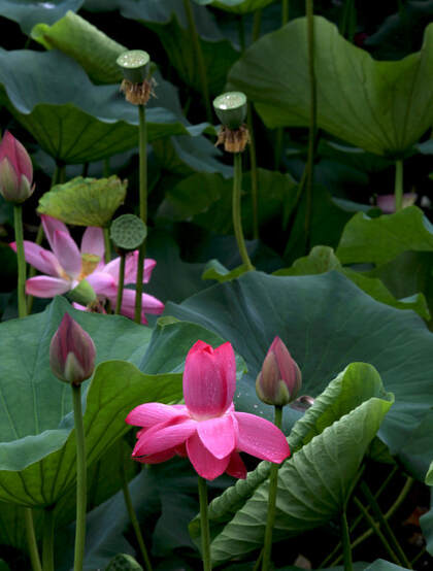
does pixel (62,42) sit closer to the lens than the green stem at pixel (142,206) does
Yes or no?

No

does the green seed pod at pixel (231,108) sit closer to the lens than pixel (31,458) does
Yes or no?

No

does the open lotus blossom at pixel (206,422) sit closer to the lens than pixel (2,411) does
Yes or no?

Yes

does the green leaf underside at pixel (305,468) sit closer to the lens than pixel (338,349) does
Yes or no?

Yes

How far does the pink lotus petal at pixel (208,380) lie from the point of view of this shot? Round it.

About 1.6 m

